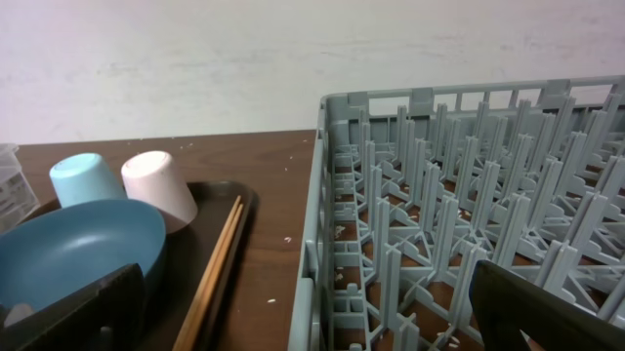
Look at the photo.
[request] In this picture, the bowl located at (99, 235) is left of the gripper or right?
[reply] left
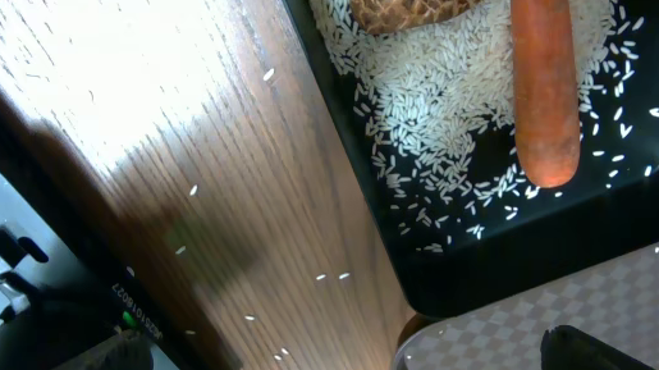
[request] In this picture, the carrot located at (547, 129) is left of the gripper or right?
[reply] right
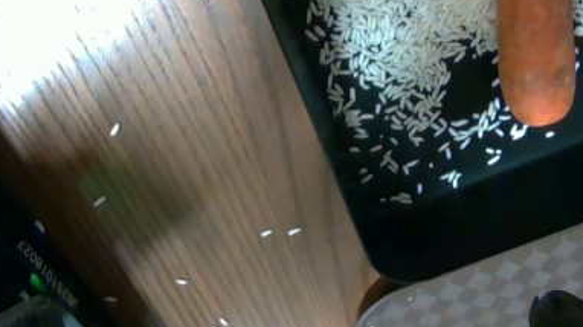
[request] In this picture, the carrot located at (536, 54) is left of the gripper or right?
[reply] right
